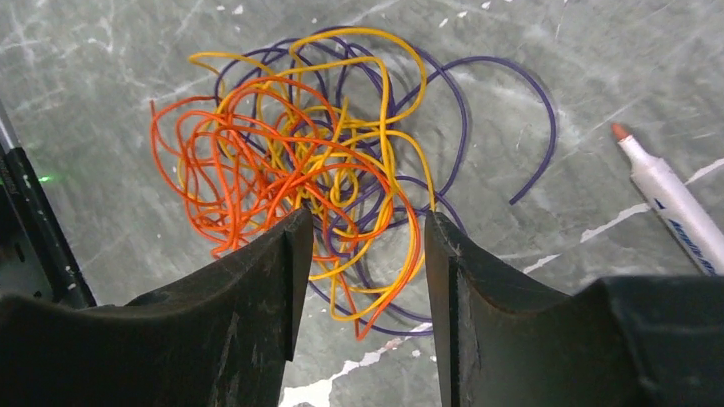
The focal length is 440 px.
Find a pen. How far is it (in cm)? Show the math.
Location: (690, 224)
Endpoints: (660, 216), (690, 193)
Size in pixels = √((690 − 660)² + (216 − 193)²) = 38 px
Real size ≈ 1.3 cm
Distance = focal length × real size ÷ size in pixels = 440 × 1.3 ÷ 38 = 15.1 cm
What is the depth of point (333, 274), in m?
0.213
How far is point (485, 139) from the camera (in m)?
0.190
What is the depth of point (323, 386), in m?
0.229
